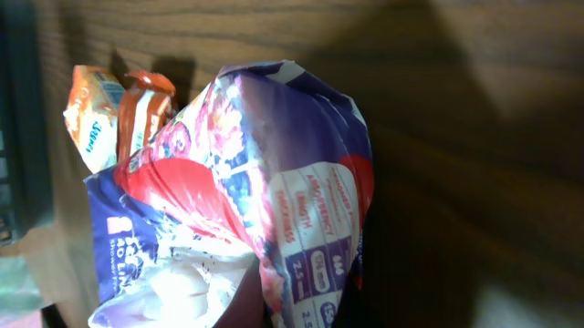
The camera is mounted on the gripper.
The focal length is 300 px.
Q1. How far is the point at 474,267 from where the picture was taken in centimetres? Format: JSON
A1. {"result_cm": 8.7}

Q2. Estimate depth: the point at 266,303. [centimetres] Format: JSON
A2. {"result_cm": 6.1}

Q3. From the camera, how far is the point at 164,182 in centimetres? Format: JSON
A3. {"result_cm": 9.5}

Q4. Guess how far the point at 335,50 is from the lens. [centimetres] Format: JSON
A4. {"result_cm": 10.9}

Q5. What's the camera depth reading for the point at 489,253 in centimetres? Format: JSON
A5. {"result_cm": 8.5}

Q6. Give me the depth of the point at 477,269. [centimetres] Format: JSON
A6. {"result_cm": 8.7}

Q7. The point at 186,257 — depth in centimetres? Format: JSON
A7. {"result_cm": 10.5}

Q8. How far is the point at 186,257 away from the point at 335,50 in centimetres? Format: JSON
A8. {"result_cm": 9.2}

